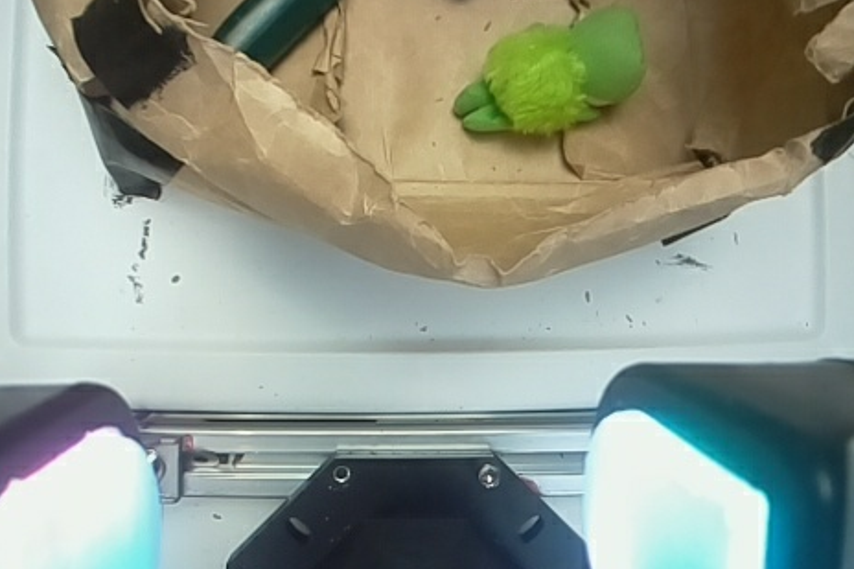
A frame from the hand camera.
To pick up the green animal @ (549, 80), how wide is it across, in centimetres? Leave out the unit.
4.4
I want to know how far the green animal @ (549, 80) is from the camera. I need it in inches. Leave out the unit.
9.1
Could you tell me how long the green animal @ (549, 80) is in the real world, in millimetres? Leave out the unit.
74
